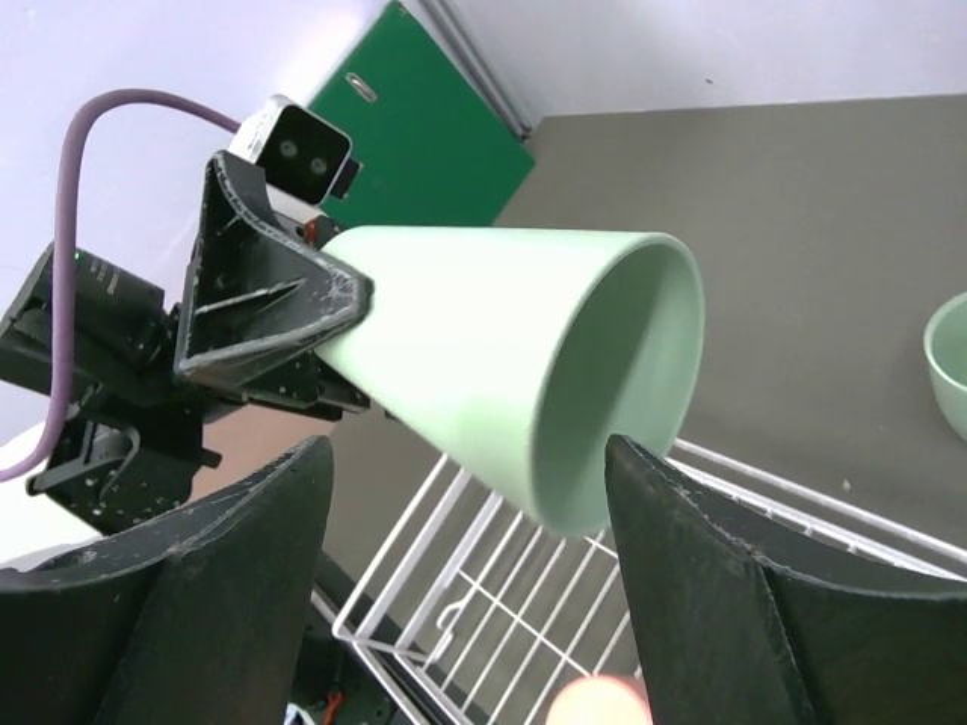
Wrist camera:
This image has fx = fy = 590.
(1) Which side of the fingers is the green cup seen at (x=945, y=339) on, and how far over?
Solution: 0.297 m right
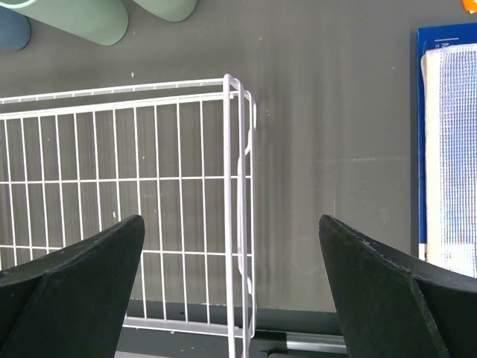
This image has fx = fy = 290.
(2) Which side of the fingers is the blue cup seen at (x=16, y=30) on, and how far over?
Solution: 0.283 m left
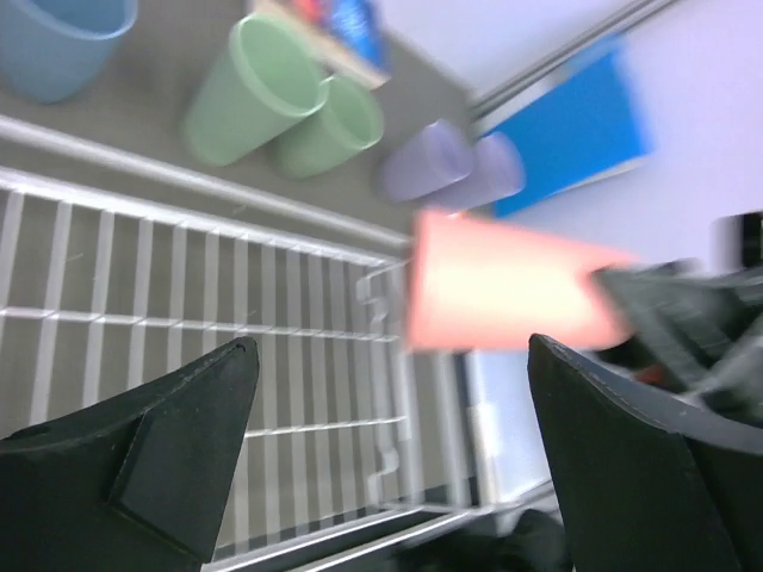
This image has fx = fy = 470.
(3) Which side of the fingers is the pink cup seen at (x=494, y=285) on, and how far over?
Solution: 0.054 m right
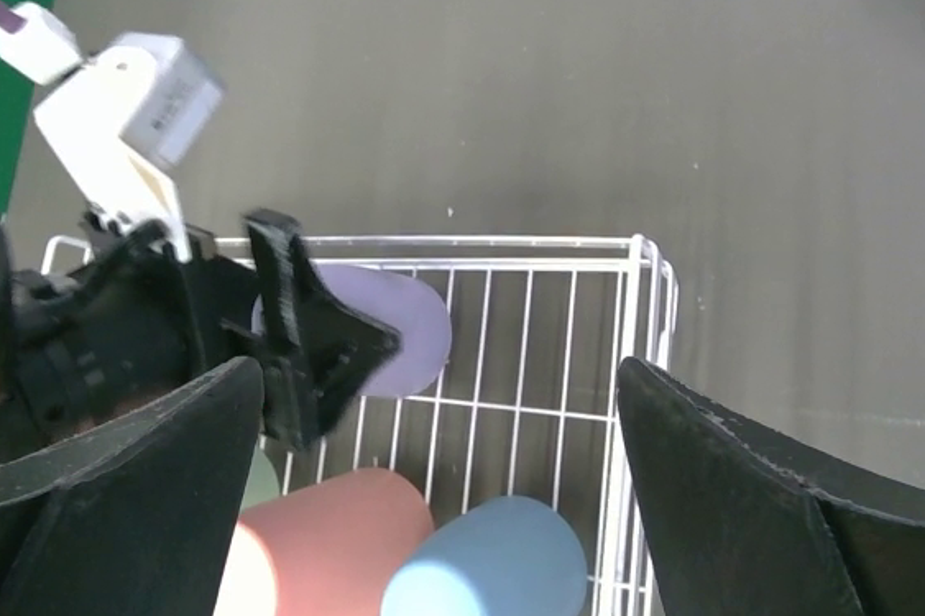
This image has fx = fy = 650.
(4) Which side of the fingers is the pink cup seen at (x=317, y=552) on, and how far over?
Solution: 0.060 m left
